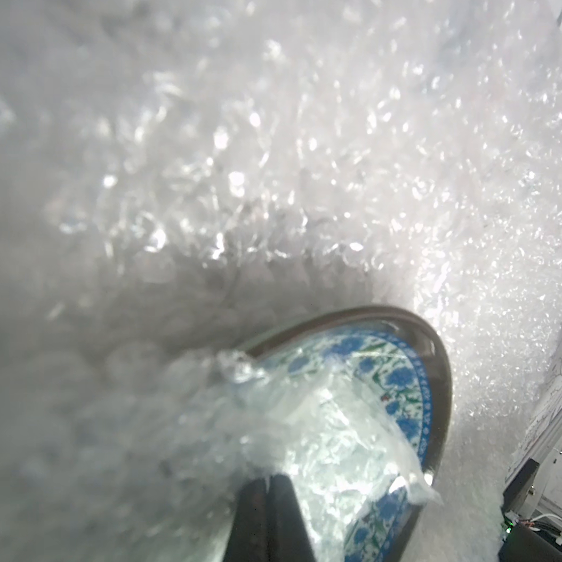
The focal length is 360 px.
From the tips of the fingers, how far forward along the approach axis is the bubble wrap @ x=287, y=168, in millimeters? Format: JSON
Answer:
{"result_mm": 12}
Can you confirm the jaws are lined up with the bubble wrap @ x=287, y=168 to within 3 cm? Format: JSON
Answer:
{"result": false}
